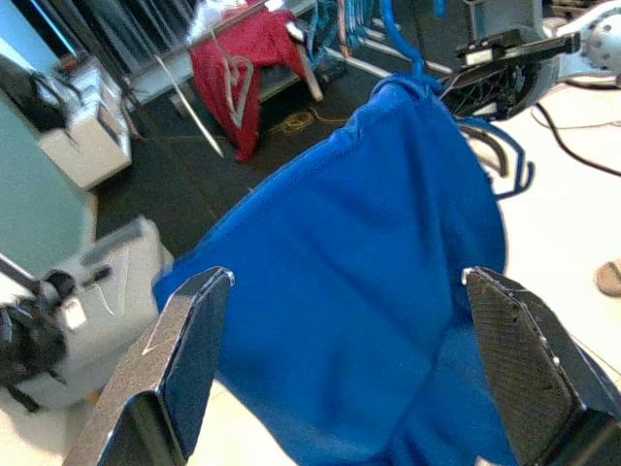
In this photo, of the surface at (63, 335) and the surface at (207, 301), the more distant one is the surface at (63, 335).
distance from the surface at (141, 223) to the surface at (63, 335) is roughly 407 mm
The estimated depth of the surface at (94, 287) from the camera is 1133 mm.
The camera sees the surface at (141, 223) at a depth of 1288 mm.
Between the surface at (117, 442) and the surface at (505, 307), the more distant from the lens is the surface at (505, 307).
